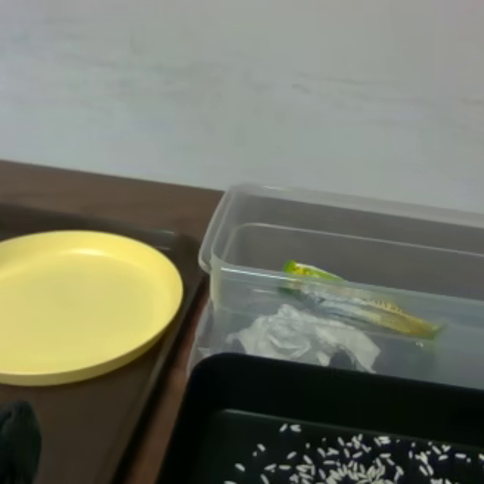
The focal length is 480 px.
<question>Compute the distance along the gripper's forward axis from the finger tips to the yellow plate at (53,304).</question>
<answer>~257 mm</answer>
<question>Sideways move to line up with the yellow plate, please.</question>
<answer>left: 168 mm</answer>
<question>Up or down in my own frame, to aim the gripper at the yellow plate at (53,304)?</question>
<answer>down</answer>
